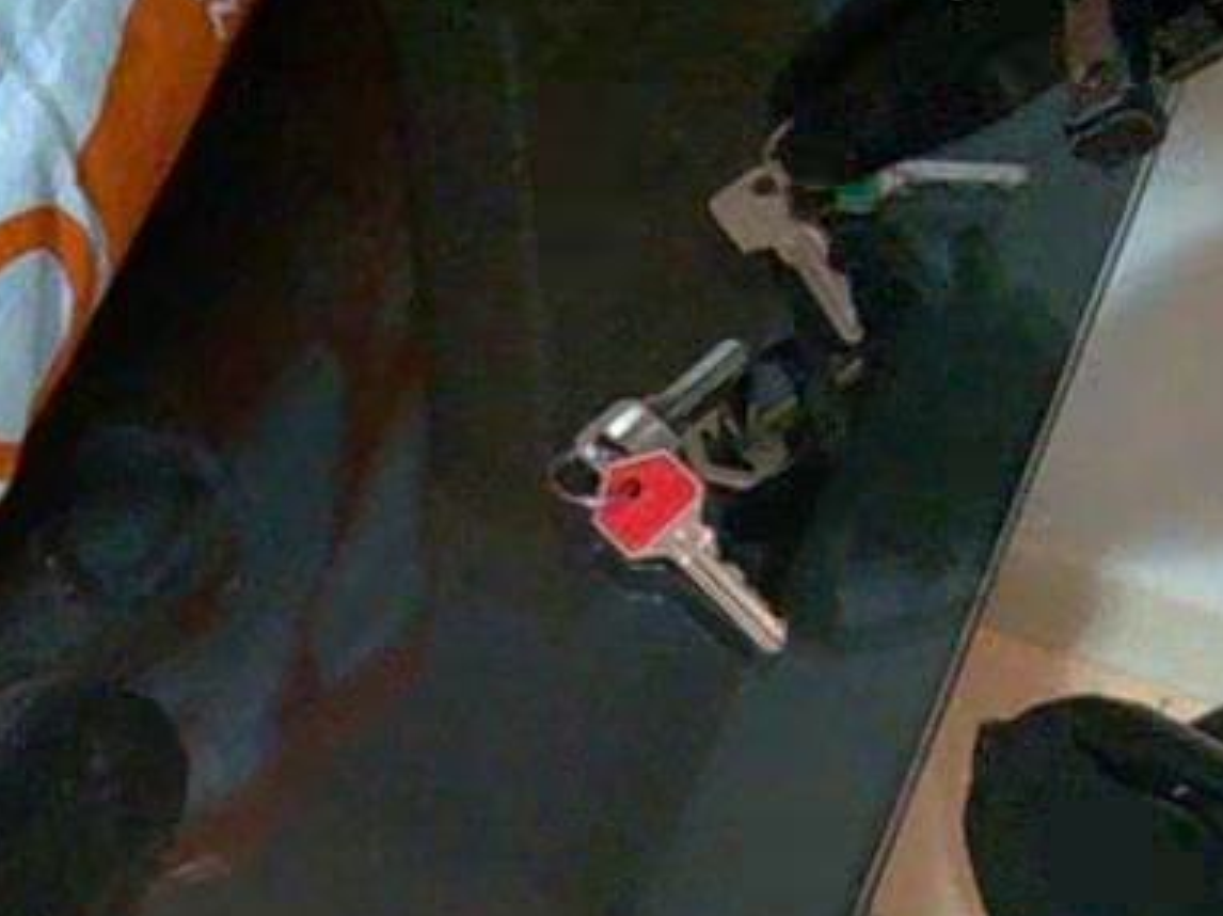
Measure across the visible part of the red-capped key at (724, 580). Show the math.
Real size ≈ 5.4 cm
Edge pixels: (608, 464), (787, 643)
Size in pixels = √((787 - 608)² + (643 - 464)²) = 253 px
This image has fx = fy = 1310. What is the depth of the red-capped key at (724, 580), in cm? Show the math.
Distance from the camera = focal length × real size / size in pixels = 1310 × 5.4 / 253 = 28.0 cm
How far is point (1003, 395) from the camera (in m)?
0.291
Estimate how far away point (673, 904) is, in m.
0.257
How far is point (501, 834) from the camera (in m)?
0.265
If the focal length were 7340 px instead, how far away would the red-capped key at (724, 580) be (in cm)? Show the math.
Distance from the camera = focal length × real size / size in pixels = 7340 × 5.4 / 253 = 156.7 cm
